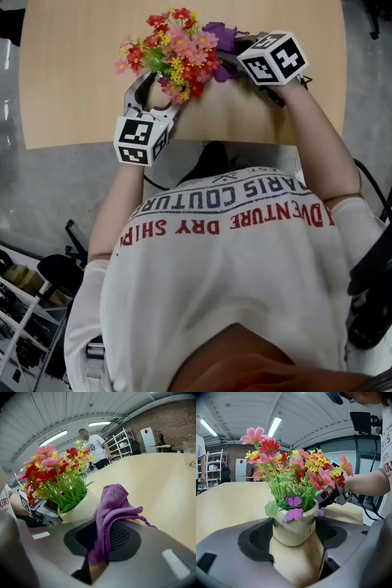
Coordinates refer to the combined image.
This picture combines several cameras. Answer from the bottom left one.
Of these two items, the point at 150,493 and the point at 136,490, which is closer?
the point at 150,493

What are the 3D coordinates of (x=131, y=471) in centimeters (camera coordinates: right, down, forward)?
(19.6, -10.7, 29.6)

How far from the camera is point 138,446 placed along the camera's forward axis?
200.1cm

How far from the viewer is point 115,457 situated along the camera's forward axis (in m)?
4.365

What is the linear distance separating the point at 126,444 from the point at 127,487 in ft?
13.124

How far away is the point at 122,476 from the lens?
12.14 inches

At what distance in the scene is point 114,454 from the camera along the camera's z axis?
13.835 feet

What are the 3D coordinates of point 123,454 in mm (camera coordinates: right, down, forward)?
(1788, -2532, 3532)

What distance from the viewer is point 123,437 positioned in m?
2.758

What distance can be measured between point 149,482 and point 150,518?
142 millimetres

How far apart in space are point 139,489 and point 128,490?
0.038 m

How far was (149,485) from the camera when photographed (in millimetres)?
152

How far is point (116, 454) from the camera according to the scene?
4.014 meters

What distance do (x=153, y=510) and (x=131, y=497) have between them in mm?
75

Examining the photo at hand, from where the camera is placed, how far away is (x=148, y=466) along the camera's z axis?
0.819 ft

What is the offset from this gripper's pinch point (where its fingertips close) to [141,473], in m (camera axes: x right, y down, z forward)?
(0.212, -0.136, 0.127)

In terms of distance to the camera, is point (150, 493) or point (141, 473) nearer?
point (150, 493)

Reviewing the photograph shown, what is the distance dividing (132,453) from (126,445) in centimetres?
67.9

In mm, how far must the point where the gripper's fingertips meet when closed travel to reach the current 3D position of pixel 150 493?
155

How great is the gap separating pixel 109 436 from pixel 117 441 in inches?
35.03

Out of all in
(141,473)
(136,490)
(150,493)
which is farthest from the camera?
(141,473)

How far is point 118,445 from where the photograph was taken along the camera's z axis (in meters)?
3.100

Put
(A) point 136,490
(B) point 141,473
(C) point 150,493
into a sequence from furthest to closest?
(B) point 141,473 → (A) point 136,490 → (C) point 150,493

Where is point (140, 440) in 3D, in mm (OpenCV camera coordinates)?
(2307, -2786, 2138)
